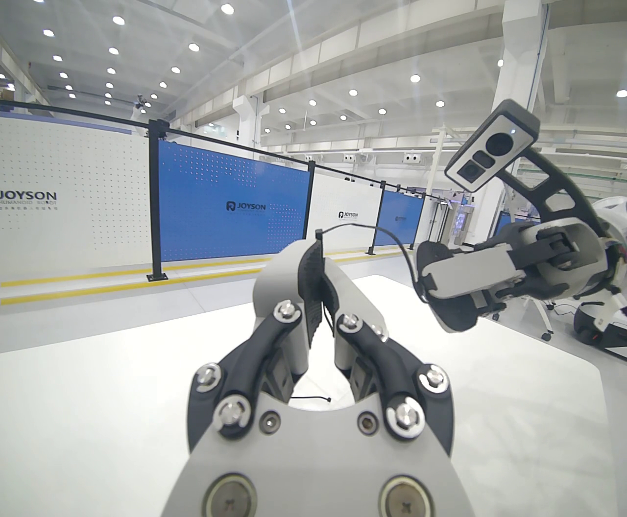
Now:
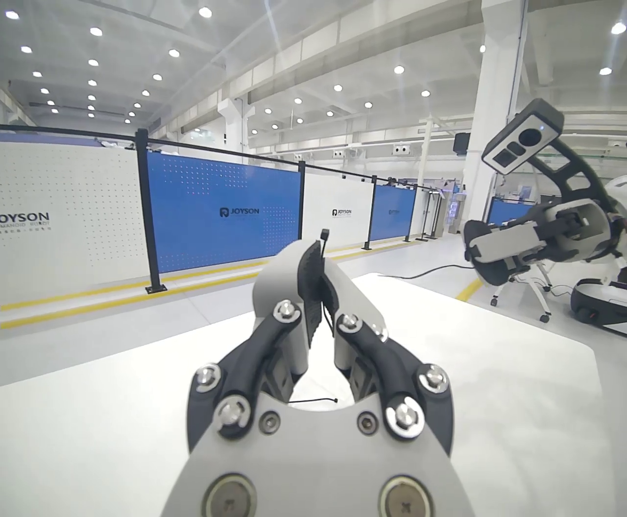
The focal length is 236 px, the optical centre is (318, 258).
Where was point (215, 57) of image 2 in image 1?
[234, 53]
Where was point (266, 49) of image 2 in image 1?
[285, 49]
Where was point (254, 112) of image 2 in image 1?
[268, 111]
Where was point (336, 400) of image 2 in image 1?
[329, 399]
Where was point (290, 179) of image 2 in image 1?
[298, 178]
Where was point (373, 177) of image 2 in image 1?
[382, 182]
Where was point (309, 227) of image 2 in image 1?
[313, 227]
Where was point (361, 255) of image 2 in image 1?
[364, 259]
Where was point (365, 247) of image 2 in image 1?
[369, 252]
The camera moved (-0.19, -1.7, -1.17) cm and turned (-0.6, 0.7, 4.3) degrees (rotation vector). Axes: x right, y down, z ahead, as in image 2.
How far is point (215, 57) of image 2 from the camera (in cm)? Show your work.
Same point in image 1: (234, 53)
Lens distortion: too large to triangulate
Estimated depth ≈ 510.8 cm
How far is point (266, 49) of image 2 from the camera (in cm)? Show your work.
Same point in image 1: (285, 49)
Lens distortion: too large to triangulate
Estimated depth ≈ 524.5 cm
